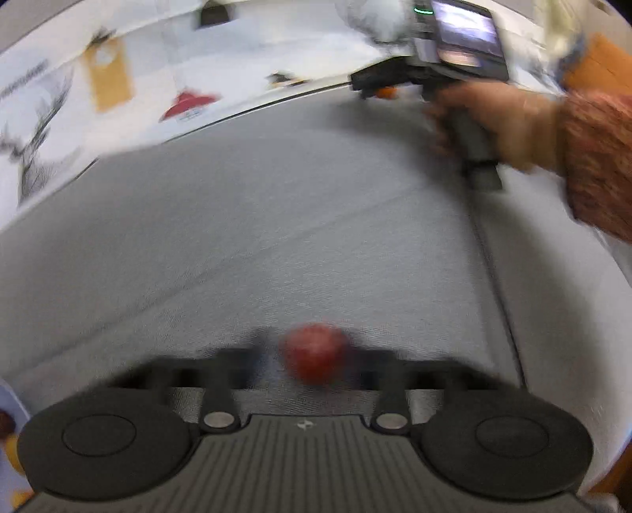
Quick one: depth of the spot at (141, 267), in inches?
approx. 7.3 in
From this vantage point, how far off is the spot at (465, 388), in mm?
approx. 73 mm
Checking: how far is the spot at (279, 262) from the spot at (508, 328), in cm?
approx. 16.0 cm
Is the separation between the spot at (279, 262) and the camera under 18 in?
yes
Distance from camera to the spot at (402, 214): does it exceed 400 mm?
no
